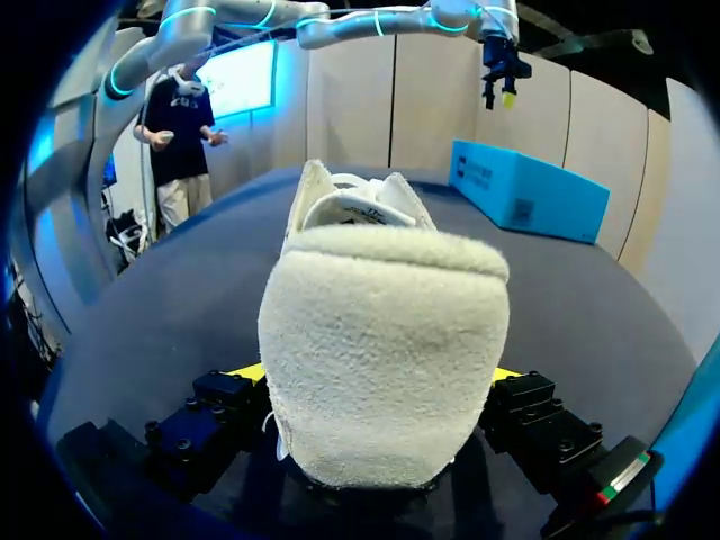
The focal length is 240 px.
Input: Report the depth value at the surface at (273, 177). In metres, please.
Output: about 0.696m
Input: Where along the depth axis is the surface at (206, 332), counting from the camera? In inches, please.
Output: about 6.3in
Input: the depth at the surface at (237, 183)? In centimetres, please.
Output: about 174.5cm
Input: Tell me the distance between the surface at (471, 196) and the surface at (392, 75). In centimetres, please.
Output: about 131.1cm
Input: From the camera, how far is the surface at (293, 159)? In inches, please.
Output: about 68.5in
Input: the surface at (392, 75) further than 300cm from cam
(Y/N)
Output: N
